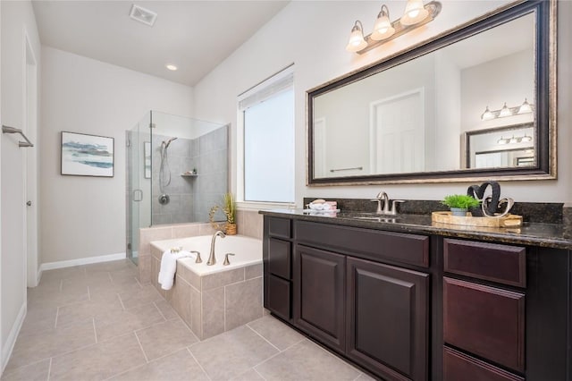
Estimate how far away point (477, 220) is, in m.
1.117
